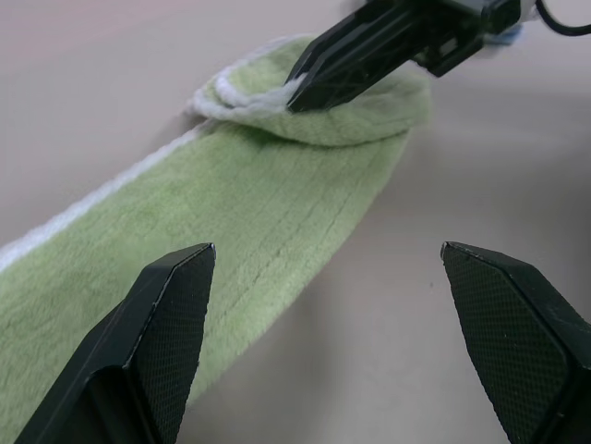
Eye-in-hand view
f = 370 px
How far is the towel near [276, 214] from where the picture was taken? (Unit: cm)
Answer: Around 17.3 centimeters.
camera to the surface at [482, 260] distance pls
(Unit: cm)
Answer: Around 8.4 centimeters.
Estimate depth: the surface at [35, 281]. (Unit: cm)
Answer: Around 13.7 centimeters.
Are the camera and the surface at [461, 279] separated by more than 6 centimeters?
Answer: Yes.
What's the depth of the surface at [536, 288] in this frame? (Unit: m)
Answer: Around 0.071 meters.
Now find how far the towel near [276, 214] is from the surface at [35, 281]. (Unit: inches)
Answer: Around 4.0 inches.
